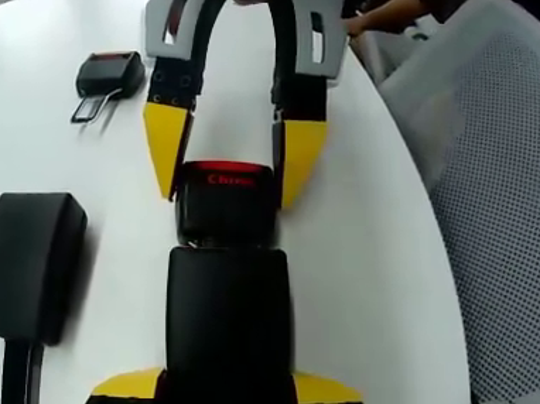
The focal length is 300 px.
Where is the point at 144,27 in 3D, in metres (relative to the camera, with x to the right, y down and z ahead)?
(-0.057, -0.088, 0.120)

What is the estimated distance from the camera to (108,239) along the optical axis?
0.476ft

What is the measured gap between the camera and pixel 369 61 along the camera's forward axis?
872 millimetres

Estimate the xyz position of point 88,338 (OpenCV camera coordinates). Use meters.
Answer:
(-0.086, 0.066, 0.114)

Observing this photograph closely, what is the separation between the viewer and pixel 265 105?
23.5 cm

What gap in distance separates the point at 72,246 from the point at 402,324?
188 mm

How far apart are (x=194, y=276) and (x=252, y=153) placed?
0.112 m

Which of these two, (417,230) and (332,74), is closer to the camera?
(332,74)

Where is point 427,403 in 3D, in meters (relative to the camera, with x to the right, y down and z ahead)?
(0.101, 0.115, 0.132)

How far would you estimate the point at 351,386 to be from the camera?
13.1 centimetres

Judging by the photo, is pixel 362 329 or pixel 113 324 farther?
pixel 362 329

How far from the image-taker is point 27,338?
0.294 feet

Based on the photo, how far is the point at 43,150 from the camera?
16.8cm

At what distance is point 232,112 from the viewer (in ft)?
0.726

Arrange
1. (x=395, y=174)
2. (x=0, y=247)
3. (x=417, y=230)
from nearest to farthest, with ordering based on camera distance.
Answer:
(x=0, y=247) < (x=417, y=230) < (x=395, y=174)

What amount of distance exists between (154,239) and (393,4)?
3.435 ft

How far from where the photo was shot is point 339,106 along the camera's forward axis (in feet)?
0.843

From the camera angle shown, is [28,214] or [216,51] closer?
[28,214]

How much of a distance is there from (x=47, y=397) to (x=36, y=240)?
0.261 ft

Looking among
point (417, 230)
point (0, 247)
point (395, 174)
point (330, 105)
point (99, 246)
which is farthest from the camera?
point (330, 105)

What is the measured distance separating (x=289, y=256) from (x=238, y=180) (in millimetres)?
51

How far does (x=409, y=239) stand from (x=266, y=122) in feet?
0.438

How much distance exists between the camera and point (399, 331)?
0.154 meters
